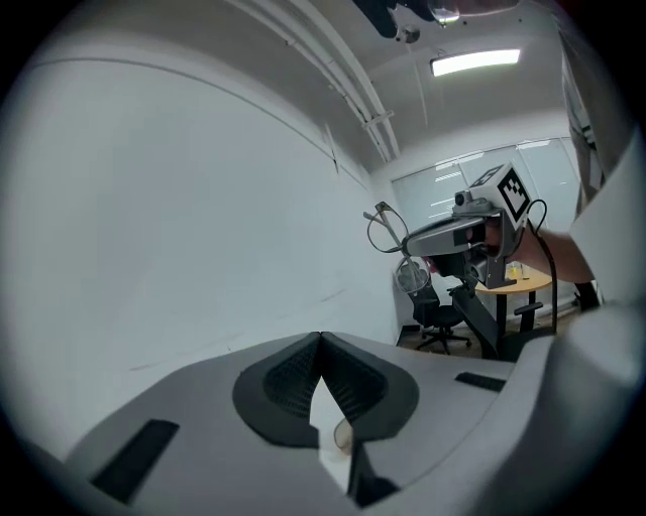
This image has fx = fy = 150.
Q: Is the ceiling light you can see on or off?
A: Switched on
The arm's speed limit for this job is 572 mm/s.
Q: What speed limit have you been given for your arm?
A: My arm's speed limit is 572 mm/s.
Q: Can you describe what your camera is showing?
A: A wide-angle view past dark gripper fingers shows a white wall, a hand-held device with a black-and-white square marker, and an office area with a chair and table behind it.
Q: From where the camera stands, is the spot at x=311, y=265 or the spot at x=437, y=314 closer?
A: The spot at x=311, y=265 is closer to the camera.
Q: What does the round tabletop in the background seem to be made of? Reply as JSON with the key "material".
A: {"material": "wood"}
